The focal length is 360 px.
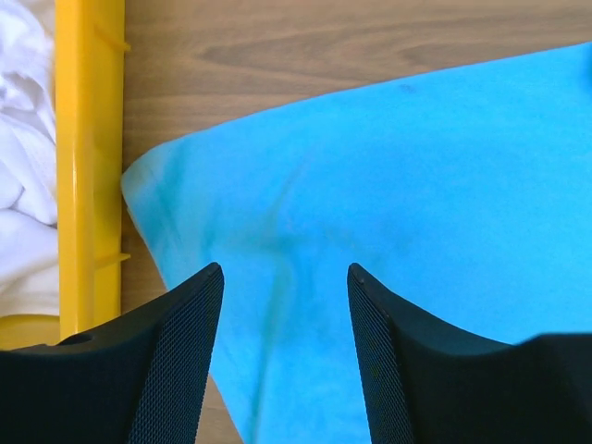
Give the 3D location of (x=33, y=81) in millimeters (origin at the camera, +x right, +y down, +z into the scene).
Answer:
(-131, -72, 177)

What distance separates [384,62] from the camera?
210 millimetres

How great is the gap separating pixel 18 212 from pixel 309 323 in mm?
188

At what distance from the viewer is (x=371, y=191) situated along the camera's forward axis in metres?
0.218

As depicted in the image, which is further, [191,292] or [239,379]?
[239,379]

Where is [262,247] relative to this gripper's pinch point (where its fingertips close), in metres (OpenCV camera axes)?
(-0.016, -0.006, 0.078)

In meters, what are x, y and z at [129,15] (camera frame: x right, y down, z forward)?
(-0.103, -0.128, 0.218)

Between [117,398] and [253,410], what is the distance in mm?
199

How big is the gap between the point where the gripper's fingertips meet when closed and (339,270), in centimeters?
8.3

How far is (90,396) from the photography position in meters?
0.057

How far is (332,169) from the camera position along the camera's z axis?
21.8 cm

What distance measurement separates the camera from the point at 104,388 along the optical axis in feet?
0.197

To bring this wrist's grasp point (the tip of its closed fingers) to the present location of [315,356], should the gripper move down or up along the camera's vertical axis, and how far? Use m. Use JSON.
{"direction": "down", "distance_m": 0.065}

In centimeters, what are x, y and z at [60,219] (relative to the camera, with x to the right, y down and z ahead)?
(-11.5, -0.3, 17.3)

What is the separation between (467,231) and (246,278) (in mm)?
138

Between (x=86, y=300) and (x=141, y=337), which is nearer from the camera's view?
(x=141, y=337)

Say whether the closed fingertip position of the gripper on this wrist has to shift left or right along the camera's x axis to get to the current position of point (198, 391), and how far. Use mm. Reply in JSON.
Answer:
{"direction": "left", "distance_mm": 25}

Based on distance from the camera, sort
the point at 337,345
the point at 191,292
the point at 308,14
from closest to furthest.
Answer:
the point at 191,292 < the point at 308,14 < the point at 337,345

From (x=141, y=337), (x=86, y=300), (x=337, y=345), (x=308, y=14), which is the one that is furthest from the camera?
(x=337, y=345)

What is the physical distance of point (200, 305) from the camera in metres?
0.115

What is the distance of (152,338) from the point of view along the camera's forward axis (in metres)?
0.079

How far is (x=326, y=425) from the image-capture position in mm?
238

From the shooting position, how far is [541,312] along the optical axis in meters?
0.219

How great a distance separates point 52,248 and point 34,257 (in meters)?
0.011

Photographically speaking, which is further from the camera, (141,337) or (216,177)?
(216,177)

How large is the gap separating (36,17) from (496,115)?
245mm

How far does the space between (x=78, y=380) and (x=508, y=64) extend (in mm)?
244
